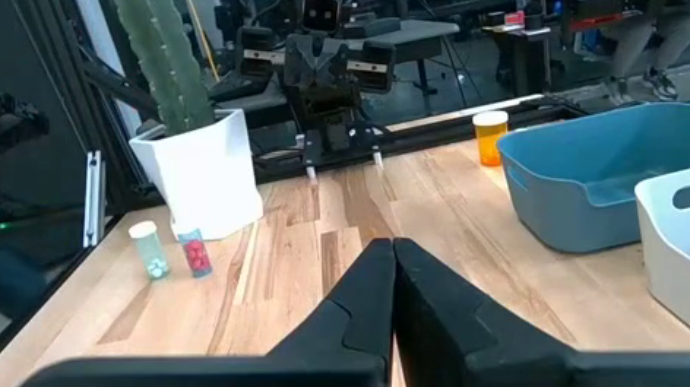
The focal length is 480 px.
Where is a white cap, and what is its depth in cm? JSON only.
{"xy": [490, 117], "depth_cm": 64.0}
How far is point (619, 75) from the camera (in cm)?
317.0
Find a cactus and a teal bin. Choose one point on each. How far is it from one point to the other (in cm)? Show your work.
Cactus: pixel (148, 15), depth ≈ 54.7 cm
Teal bin: pixel (578, 161), depth ≈ 51.1 cm
Offset in the image plane ≈ 51.1 cm
Depth offset = 54.7 - 51.1 = 3.6 cm
Straight-line distance = √(offset in the image plane² + depth offset²) = √(51.1² + 3.6²) = 51.2 cm
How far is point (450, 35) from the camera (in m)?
1.12
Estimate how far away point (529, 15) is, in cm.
255.7
